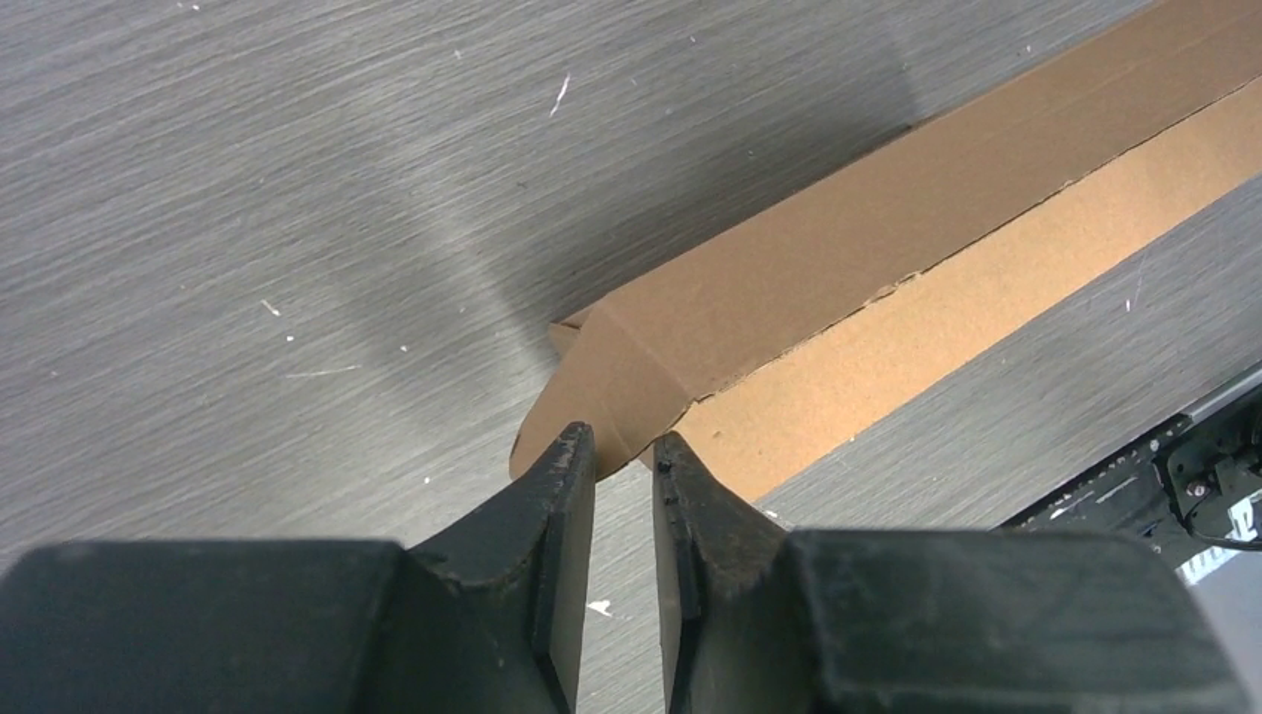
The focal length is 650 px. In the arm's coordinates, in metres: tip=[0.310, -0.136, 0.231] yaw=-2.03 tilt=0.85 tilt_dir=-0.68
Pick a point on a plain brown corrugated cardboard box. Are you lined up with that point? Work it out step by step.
Plain brown corrugated cardboard box: at (782, 335)
Going straight down, the gripper lands at: (534, 373)
Offset right in the picture ≈ 0.050 m
Offset up in the picture ≈ 0.023 m
Picture right, in the arm's axes = (cos(yaw), sin(yaw)) = (cos(-2.03), sin(-2.03)) = (-0.443, -0.896)
Picture up, in the arm's axes = (-sin(yaw), cos(yaw)) = (0.896, -0.443)
Move = offset right × picture right + offset up × picture up = 0.050 × (-0.443, -0.896) + 0.023 × (0.896, -0.443) = (-0.002, -0.055) m
Goal = tip + move = (0.310, -0.136) + (-0.002, -0.055) = (0.308, -0.191) m
Length of the move = √((-0.002)² + (-0.055)²) = 0.055 m
Lined up (within 0.02 m)? 0.055 ≥ 0.02, so no
